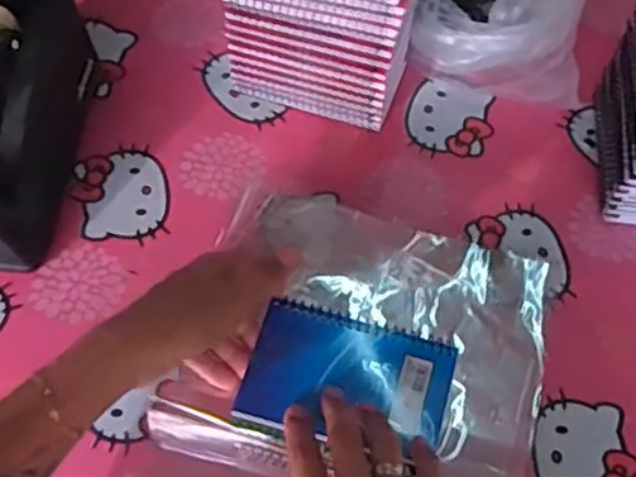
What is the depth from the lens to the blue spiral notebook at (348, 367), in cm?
51.4
